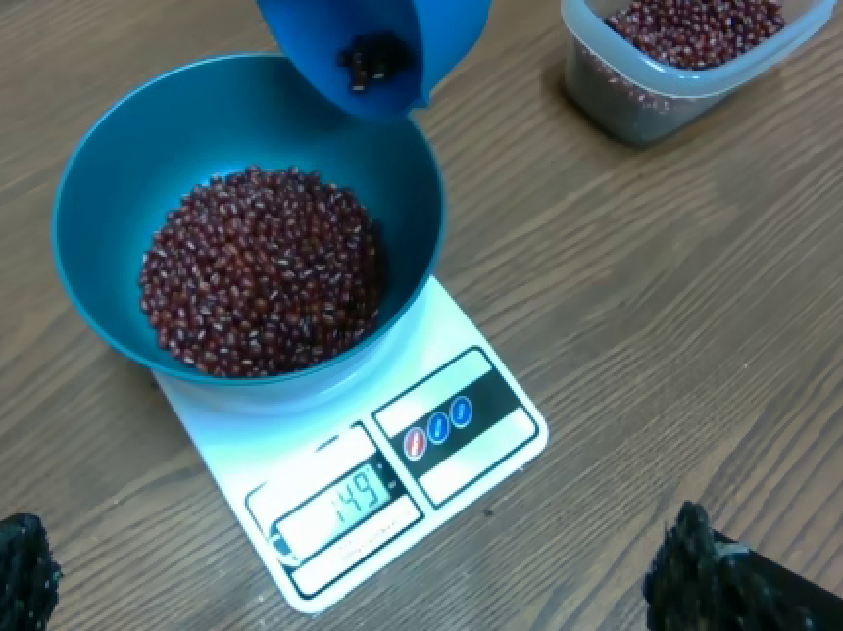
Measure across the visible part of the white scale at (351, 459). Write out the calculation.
Physical span ≈ 15.0 cm
Opposite edges: (228, 500), (488, 347)
Span in the image = √((488 - 228)² + (500 - 347)²) = 302 px
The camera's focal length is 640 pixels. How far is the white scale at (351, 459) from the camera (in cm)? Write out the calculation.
Distance = focal length × physical span / span in the image = 640 × 15.0 / 302 = 31.8 cm
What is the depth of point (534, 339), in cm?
35.7
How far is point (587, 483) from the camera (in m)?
0.325
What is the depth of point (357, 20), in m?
0.263
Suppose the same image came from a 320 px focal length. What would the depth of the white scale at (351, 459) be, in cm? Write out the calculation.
Distance = focal length × physical span / span in the image = 320 × 15.0 / 302 = 15.9 cm
